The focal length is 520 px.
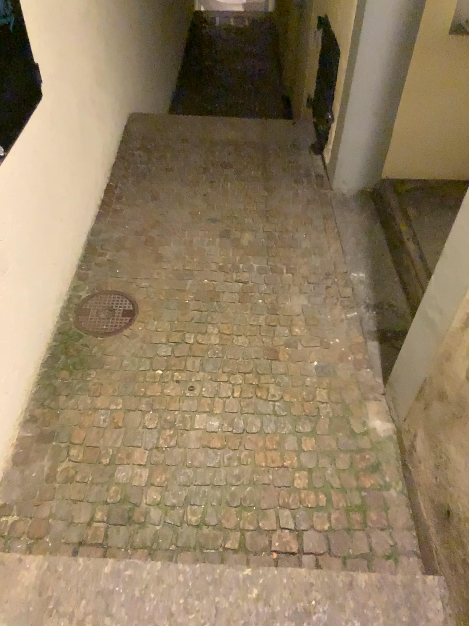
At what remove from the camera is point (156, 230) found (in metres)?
2.83

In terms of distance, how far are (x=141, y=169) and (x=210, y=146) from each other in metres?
0.53

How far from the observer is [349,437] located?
194 cm

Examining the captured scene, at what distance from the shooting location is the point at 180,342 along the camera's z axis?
7.46 ft

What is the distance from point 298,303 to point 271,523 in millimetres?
1059

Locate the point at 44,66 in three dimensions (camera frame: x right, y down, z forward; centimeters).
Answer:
(-74, -94, 202)

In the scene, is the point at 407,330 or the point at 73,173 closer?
the point at 407,330

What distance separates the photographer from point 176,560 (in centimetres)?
156

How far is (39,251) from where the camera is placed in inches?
81.1

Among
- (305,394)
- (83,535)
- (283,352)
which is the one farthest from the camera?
(283,352)

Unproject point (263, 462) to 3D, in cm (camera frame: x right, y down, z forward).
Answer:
(11, 57, 188)

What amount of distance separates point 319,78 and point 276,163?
2.07 ft

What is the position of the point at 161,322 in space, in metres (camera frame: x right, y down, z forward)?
(-0.33, 0.07, 2.36)

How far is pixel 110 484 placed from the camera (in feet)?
5.94

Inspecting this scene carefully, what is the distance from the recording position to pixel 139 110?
4.16m

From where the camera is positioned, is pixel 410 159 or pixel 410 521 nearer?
pixel 410 521

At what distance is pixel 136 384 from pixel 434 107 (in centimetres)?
206

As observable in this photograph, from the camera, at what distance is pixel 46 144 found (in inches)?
82.0

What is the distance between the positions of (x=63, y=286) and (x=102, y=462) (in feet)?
2.91

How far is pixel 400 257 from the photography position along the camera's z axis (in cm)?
265

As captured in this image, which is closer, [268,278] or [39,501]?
[39,501]

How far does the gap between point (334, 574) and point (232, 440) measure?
0.61m

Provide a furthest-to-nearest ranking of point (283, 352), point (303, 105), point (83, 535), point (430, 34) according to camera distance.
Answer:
point (303, 105)
point (430, 34)
point (283, 352)
point (83, 535)
